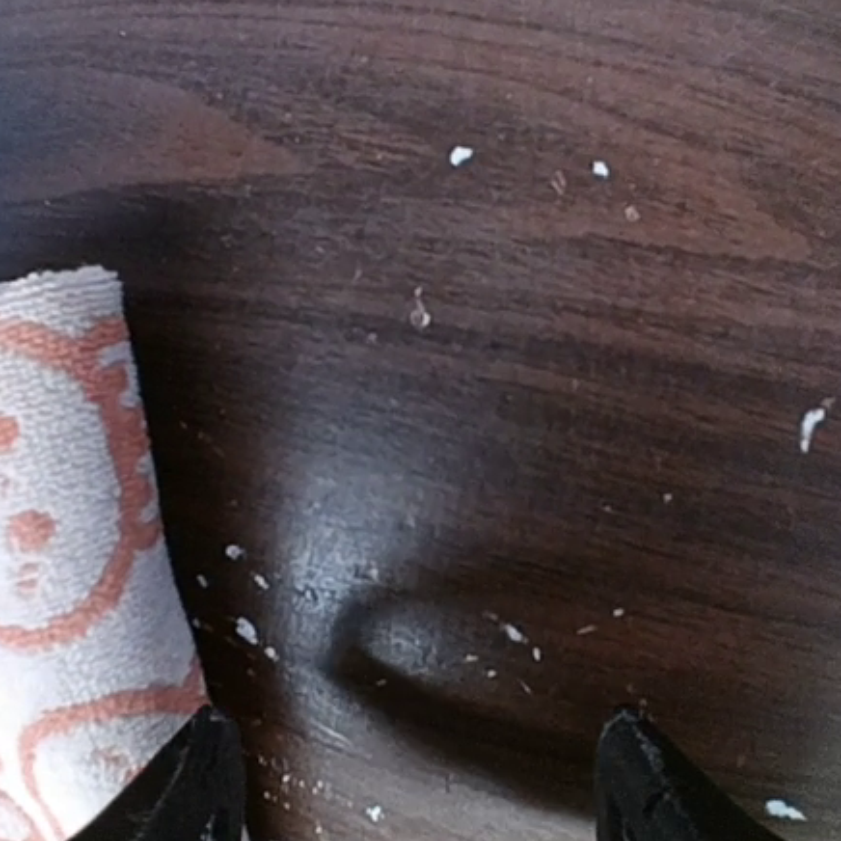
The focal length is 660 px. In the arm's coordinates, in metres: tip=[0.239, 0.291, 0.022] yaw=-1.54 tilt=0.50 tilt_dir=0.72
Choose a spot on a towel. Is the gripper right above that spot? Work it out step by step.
Towel: at (51, 672)
Going straight down, the gripper lands at: (439, 707)
Gap right in the image ≈ -0.052 m
Gap up in the image ≈ 0.013 m
Image right, in the arm's axes = (cos(yaw), sin(yaw)) = (cos(-1.54), sin(-1.54)) = (0.031, -1.000)
Image up, in the arm's axes = (-sin(yaw), cos(yaw)) = (1.000, 0.031)
Move = gap right * image right + gap up * image up = -0.052 * (0.031, -1.000) + 0.013 * (1.000, 0.031) = (0.011, 0.052) m
Target = tip + move = (0.239, 0.291) + (0.011, 0.052) = (0.250, 0.343) m
Length of the move = sqrt(0.011^2 + 0.052^2) = 0.053 m
Lined up (within 0.02 m)? 0.053 >= 0.02, so no
